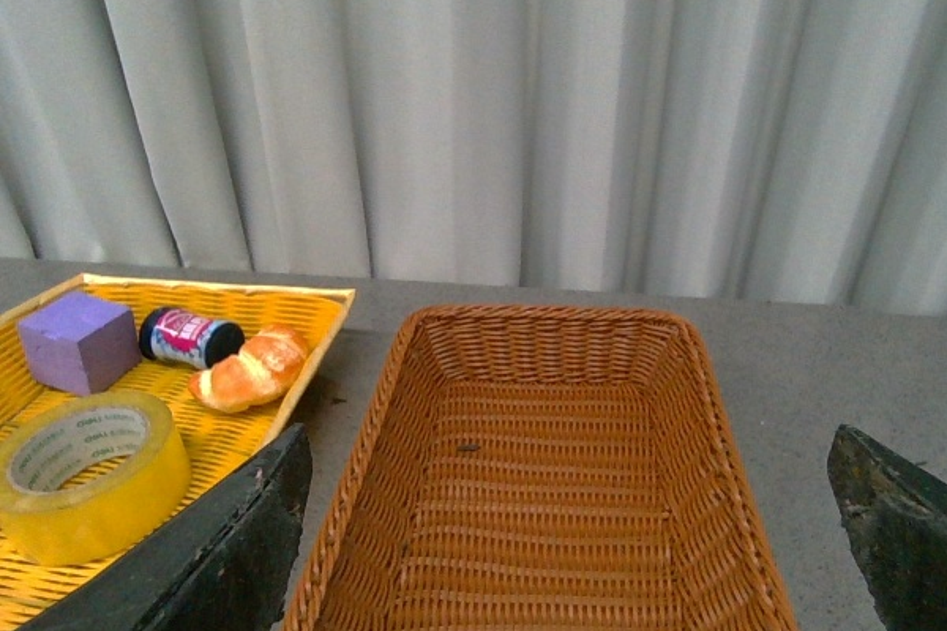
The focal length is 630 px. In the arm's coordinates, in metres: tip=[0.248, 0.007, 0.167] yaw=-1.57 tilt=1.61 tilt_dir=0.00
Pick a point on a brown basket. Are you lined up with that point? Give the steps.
Brown basket: at (545, 508)
Where the gripper would land, going straight down: below the picture
Gap right in the picture: about 0.013 m
Gap up in the picture: about 0.229 m
Picture right, in the arm's axes = (cos(yaw), sin(yaw)) = (cos(-1.57), sin(-1.57)) = (0.001, -1.000)
Picture up, in the arm's axes = (-sin(yaw), cos(yaw)) = (1.000, 0.001)
Move = gap right * picture right + gap up * picture up = 0.013 * (0.001, -1.000) + 0.229 * (1.000, 0.001) = (0.229, -0.013) m
New position = tip + move = (0.248, 0.007) + (0.229, -0.013) = (0.477, -0.006) m
Length of the move = sqrt(0.229^2 + (-0.013)^2) = 0.229 m
Lined up (within 0.02 m)? 0.229 >= 0.02, so no
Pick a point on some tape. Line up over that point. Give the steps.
Tape: at (86, 521)
Where the gripper would land, going straight down: below the picture
Gap right in the picture: about -0.264 m
Gap up in the picture: about 0.190 m
Picture right, in the arm's axes = (cos(yaw), sin(yaw)) = (cos(-1.57), sin(-1.57)) = (0.001, -1.000)
Picture up, in the arm's axes = (-sin(yaw), cos(yaw)) = (1.000, 0.001)
Move = gap right * picture right + gap up * picture up = -0.264 * (0.001, -1.000) + 0.190 * (1.000, 0.001) = (0.190, 0.264) m
New position = tip + move = (0.248, 0.007) + (0.190, 0.264) = (0.438, 0.271) m
Length of the move = sqrt(0.190^2 + 0.264^2) = 0.325 m
Lined up before moving (within 0.02 m)? 0.325 >= 0.02, so no
